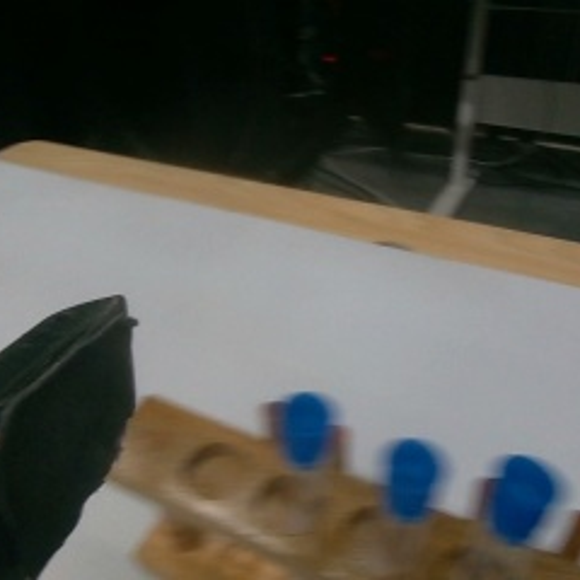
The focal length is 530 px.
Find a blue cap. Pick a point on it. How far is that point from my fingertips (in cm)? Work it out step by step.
Where the fingertips would meet: pixel (364, 319), depth ~ 11.2 cm
Blue cap: pixel (412, 460), depth ~ 13.5 cm
Forward = object depth - fingertip depth = 13.5 - 11.2 = 2.3 cm
Right of the fingertips ~ 1.4 cm
Down from the fingertips ~ 3.8 cm
Total distance = sqrt(forward**2 + right**2 + down**2) = sqrt(2.3**2 + 1.4**2 + 3.8**2) = 4.7 cm
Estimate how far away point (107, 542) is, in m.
0.248
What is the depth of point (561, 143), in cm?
201.9
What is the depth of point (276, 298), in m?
0.390
